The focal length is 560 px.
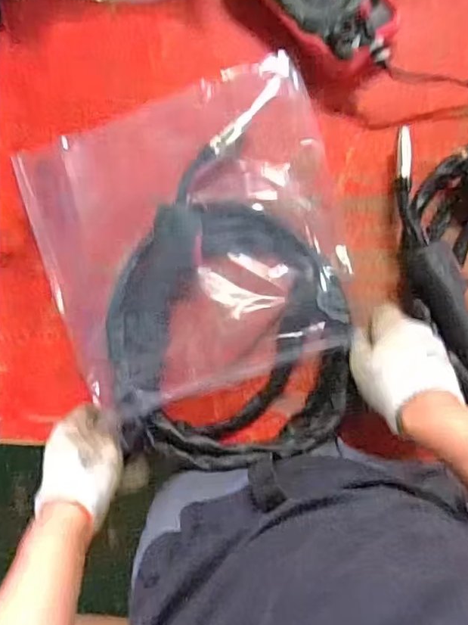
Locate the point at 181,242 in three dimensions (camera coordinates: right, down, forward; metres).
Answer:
(-0.056, -0.075, 0.593)

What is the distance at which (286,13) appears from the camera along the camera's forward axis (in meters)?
0.570

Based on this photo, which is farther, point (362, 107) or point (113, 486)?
point (362, 107)

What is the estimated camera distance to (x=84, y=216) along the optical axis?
620 millimetres

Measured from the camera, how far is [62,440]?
1.811 ft

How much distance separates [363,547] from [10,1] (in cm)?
63.0

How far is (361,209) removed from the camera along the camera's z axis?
2.001 ft

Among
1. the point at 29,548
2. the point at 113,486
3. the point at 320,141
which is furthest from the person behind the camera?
the point at 320,141

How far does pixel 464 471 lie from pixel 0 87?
0.607 metres

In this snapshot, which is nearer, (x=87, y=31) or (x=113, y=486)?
(x=113, y=486)

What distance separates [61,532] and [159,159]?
1.269ft

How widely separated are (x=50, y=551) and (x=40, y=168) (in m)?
0.400

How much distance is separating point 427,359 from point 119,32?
0.474 metres

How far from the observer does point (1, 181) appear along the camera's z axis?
62.6cm

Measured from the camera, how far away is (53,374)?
0.630 metres

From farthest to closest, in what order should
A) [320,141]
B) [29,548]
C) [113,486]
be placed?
[320,141]
[113,486]
[29,548]

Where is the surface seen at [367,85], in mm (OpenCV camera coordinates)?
(144, -244, 600)

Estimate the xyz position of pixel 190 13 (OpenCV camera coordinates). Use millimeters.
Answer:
(-48, -326, 606)

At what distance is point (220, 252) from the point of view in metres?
0.599

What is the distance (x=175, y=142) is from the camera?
0.612 metres

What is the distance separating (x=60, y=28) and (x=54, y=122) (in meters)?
0.100

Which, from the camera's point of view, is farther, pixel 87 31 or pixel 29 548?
pixel 87 31

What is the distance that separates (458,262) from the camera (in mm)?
596
